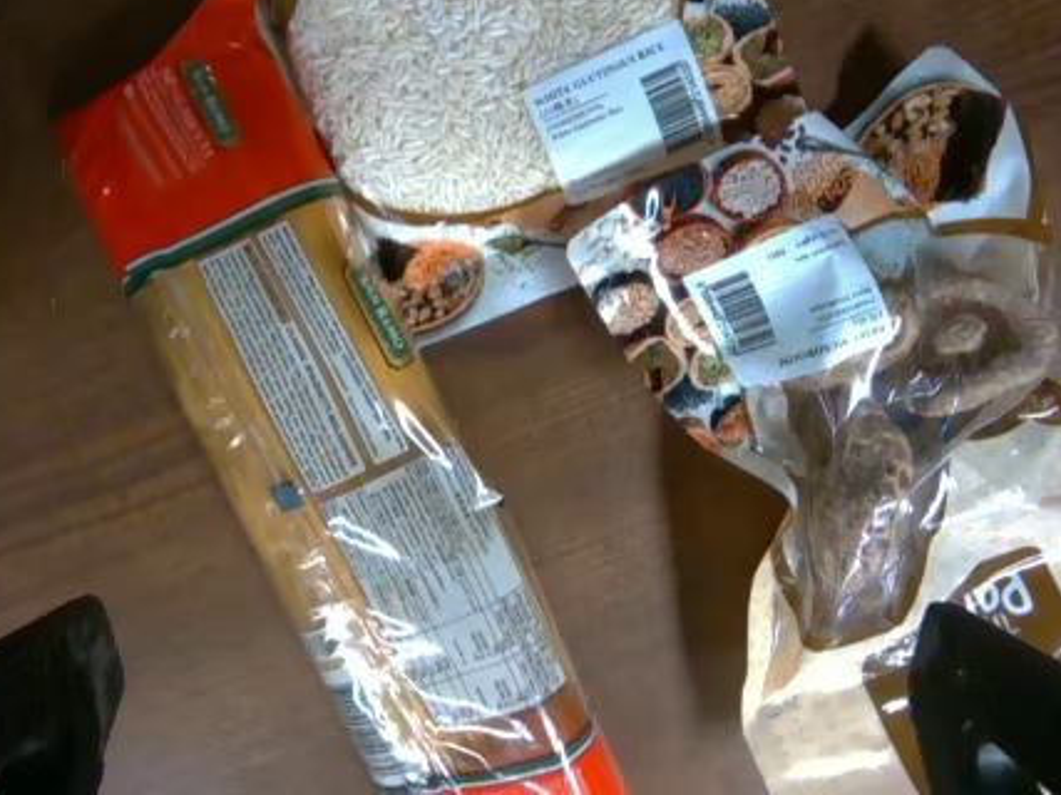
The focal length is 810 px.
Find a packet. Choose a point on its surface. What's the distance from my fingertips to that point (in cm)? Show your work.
Where the fingertips would meet: pixel (515, 641), depth ≈ 9.5 cm
Packet: pixel (371, 517), depth ≈ 23.6 cm
Forward = object depth - fingertip depth = 23.6 - 9.5 = 14.1 cm
Right of the fingertips ≈ -4.2 cm
Down from the fingertips ≈ 1.6 cm
Total distance = sqrt(forward^2 + right^2 + down^2) = sqrt(14.1^2 + (-4.2)^2 + 1.6^2) = 14.8 cm
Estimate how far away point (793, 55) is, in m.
0.260
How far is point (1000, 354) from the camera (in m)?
0.233
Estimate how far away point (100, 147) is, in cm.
22.3
